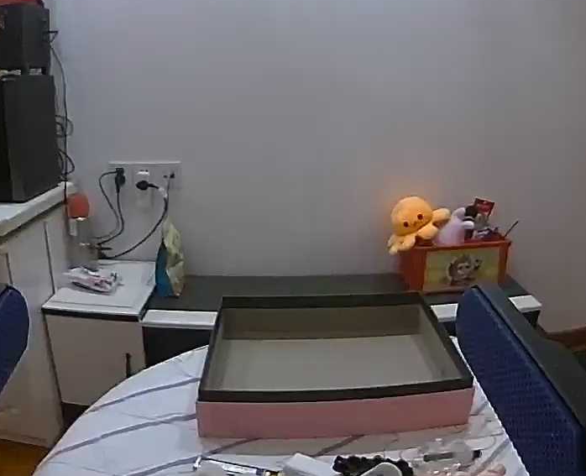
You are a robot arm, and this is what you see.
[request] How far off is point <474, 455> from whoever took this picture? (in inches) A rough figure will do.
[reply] Estimated at 17in.
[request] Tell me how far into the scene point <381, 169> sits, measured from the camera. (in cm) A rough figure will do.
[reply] Estimated at 164cm.
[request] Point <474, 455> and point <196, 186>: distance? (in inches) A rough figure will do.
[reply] Somewhere around 53in.
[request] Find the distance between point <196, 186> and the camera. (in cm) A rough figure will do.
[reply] The camera is 163cm from point <196, 186>.
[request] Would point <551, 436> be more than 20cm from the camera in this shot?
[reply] no
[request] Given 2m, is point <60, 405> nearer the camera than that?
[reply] yes
